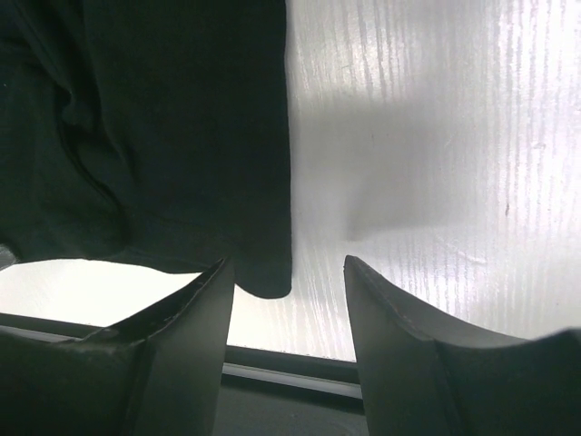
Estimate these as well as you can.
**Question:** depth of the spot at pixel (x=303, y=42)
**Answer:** Around 0.13 metres

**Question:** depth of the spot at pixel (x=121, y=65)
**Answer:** Around 0.14 metres

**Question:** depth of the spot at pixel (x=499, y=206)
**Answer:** Around 0.13 metres

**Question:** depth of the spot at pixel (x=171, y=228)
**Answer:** Around 0.18 metres

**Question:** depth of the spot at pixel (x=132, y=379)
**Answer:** Around 0.06 metres

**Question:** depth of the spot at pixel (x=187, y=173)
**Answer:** Around 0.16 metres

